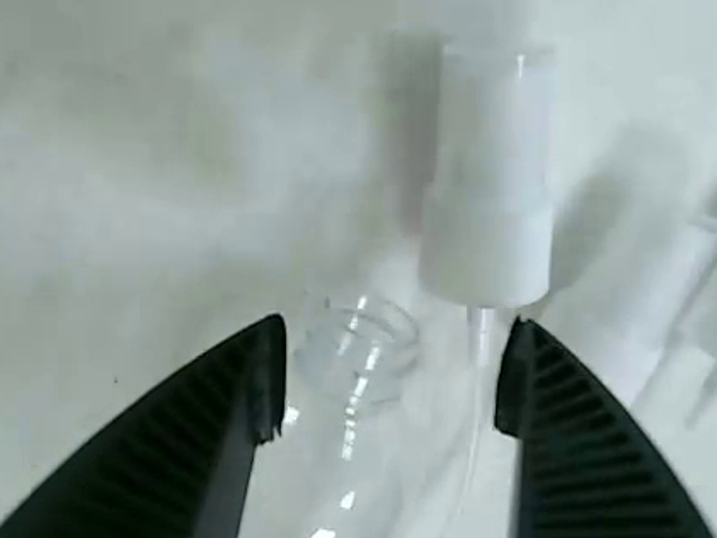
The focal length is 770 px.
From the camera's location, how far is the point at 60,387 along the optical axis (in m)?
0.15

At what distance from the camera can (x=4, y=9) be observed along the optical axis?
130 mm

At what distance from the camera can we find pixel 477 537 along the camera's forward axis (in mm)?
173

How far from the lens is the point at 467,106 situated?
0.446 feet

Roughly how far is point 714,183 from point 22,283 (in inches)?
5.24

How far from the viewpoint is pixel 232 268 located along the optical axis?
14.8cm

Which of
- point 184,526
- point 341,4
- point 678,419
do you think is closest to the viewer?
point 184,526

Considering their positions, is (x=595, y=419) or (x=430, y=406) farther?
(x=430, y=406)

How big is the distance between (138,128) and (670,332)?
11.0cm

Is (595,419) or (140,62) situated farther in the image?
(140,62)

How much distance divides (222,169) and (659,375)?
0.319 feet

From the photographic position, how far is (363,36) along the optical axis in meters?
0.14

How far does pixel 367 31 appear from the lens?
0.14 m

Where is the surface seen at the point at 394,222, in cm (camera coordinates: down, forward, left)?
(-0.9, 14.7, -0.7)

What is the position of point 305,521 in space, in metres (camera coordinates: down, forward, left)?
(0.056, 0.169, 0.012)

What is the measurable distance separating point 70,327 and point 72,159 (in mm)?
34

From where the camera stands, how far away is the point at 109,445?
102mm

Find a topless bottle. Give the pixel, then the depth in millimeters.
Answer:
(356, 389), 158 millimeters
